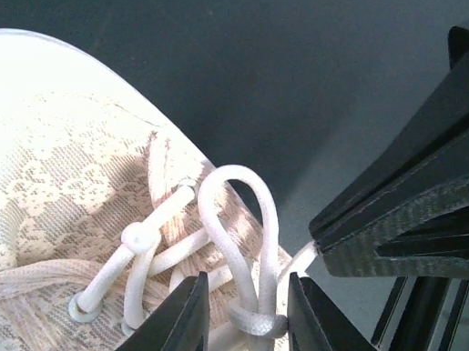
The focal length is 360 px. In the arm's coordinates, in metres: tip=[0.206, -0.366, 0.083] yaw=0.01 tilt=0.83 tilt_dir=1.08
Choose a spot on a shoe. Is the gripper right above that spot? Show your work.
Shoe: at (67, 159)
Where the gripper would land: (242, 294)
Offset right in the picture ≈ -0.048 m
Offset up in the picture ≈ 0.040 m
Picture right, in the arm's axes = (cos(yaw), sin(yaw)) = (cos(0.01), sin(0.01)) = (1.000, 0.010)
Picture up, in the arm's axes = (-sin(yaw), cos(yaw)) = (-0.010, 1.000)
Move = offset right · picture right + offset up · picture up = -0.048 · (1.000, 0.010) + 0.040 · (-0.010, 1.000) = (-0.048, 0.040) m
Target = tip + move = (0.206, -0.366) + (-0.048, 0.040) = (0.158, -0.326) m
Distance to move = √((-0.048)² + 0.040²) = 0.062 m
Lined up (within 0.02 m)? 0.062 ≥ 0.02, so no
